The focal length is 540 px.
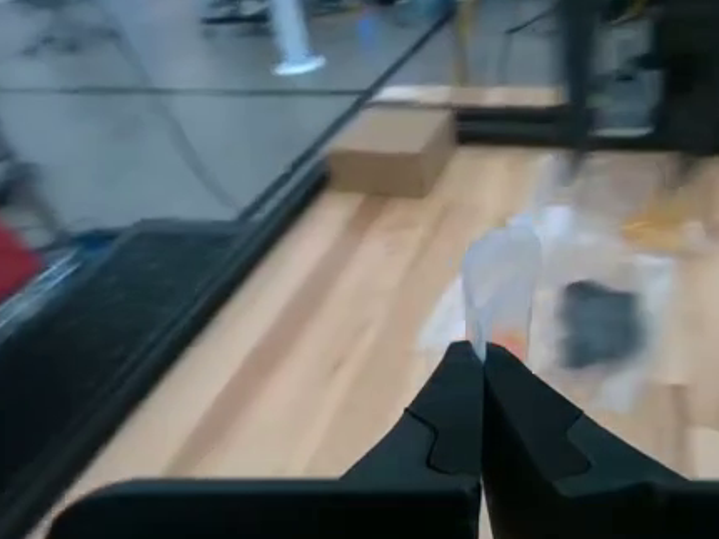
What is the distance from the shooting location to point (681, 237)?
43.2 centimetres

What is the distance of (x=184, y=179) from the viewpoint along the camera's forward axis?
8.333 feet

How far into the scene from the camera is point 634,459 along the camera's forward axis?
0.058 meters

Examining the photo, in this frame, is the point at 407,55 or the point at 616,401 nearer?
the point at 616,401

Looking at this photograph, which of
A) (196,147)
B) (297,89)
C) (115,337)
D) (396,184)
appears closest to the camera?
(396,184)

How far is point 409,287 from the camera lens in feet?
1.473

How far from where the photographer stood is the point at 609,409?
0.318 m

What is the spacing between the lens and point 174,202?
2378 millimetres

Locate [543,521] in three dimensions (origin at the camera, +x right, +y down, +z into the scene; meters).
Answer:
(0.022, 0.030, 0.061)

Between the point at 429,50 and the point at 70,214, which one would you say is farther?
the point at 429,50

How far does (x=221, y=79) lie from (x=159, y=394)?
3.555 metres

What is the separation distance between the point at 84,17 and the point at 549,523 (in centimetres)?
571.2

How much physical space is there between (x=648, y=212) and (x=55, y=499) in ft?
1.647

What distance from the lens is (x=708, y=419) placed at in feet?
0.976

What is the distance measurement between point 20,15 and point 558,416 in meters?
5.825

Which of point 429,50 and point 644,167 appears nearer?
point 644,167

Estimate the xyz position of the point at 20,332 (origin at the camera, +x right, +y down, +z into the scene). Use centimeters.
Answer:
(-43.2, 8.2, 75.3)

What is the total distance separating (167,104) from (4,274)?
8.216 ft

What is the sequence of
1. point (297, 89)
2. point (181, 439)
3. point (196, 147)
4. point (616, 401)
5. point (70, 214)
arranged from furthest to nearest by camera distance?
1. point (297, 89)
2. point (196, 147)
3. point (70, 214)
4. point (181, 439)
5. point (616, 401)

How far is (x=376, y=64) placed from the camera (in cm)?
338.4

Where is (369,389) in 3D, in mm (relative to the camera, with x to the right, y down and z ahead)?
(8, 82, 372)

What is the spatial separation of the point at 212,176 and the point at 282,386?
7.439 feet

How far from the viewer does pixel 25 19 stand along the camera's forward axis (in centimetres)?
480.3
